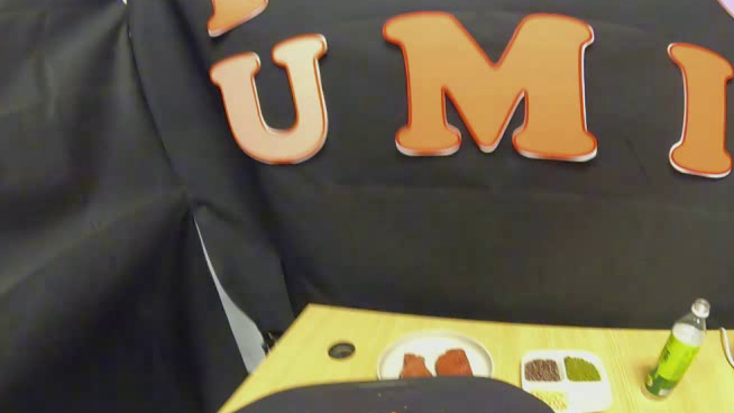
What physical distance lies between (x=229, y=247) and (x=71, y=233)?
488 mm

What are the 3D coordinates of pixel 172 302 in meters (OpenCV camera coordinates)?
(-0.561, 0.287, 0.881)

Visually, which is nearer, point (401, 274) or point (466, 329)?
point (466, 329)

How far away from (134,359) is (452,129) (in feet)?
3.203

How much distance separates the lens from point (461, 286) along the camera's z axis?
2.335 feet

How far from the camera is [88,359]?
1.901ft

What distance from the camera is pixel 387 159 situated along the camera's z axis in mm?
694

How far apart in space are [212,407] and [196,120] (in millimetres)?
1040

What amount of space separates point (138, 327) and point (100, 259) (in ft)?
0.774

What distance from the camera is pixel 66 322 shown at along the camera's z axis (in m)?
0.543

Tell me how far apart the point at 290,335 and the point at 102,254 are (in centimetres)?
50.8

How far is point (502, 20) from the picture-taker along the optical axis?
52.8 cm

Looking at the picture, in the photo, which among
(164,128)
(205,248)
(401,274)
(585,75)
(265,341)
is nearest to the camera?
(585,75)

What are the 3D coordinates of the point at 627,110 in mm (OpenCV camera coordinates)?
(460, -224, 501)

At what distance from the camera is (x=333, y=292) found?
2.824 ft

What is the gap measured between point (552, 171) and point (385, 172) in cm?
31.8

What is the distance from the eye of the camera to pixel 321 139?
0.740m

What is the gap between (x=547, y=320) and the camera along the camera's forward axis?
2.224ft

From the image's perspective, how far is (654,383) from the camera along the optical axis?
364 mm

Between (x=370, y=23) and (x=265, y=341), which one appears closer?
(x=370, y=23)

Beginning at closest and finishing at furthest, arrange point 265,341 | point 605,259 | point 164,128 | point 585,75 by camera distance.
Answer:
point 585,75, point 605,259, point 164,128, point 265,341

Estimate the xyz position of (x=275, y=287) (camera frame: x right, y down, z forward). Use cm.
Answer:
(-28.7, 28.1, 106.1)

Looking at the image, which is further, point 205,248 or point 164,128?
point 205,248
